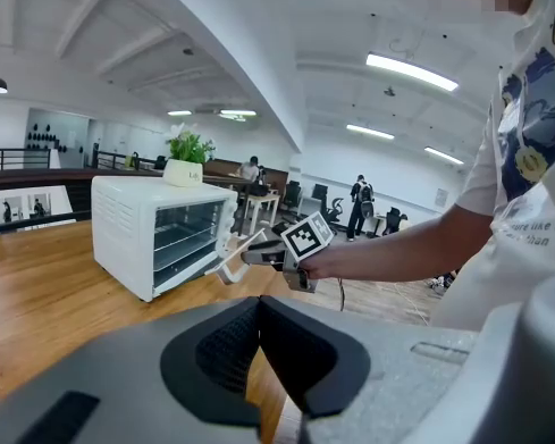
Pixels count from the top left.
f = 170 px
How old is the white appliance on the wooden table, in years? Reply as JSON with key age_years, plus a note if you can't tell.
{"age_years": null, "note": "can't tell age from a photo"}
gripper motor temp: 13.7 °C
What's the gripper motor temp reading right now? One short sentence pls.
The gripper motor temperature reads 13.7 °C.
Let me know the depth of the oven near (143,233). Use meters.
~0.29 meters
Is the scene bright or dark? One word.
Bright
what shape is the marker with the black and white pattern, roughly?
Square, like a cube face
